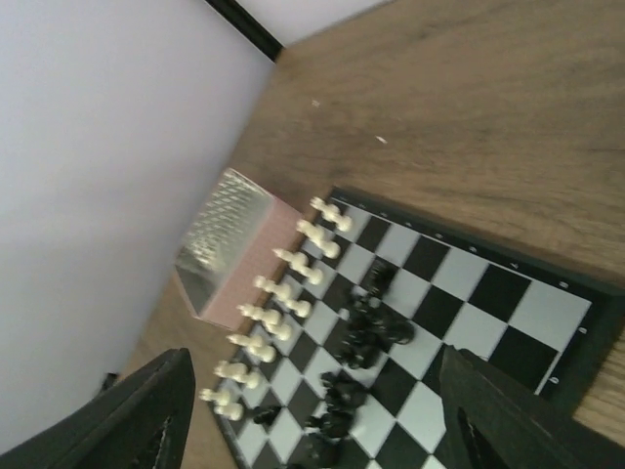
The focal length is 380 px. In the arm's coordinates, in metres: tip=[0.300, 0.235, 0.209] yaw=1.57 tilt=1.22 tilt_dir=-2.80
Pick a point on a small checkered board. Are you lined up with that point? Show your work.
Small checkered board: at (543, 321)
Spot straight below the gripper: (554, 455)
Offset right in the image ≈ 0.022 m (measured in the arm's xy plane; from this camera angle, the point appears left of the landing spot)
Offset up in the image ≈ 0.065 m
Image right, in the arm's axes = (cos(yaw), sin(yaw)) = (cos(1.57), sin(1.57)) = (0.001, 1.000)
Image up, in the arm's axes = (-sin(yaw), cos(yaw)) = (-1.000, 0.001)
Move = offset right × image right + offset up × image up = 0.022 × (0.001, 1.000) + 0.065 × (-1.000, 0.001) = (-0.065, 0.022) m
Target = tip + move = (0.300, 0.235) + (-0.065, 0.022) = (0.235, 0.257) m
Distance to move = √((-0.065)² + 0.022²) = 0.069 m
Lined up (within 0.02 m)? 0.069 ≥ 0.02, so no
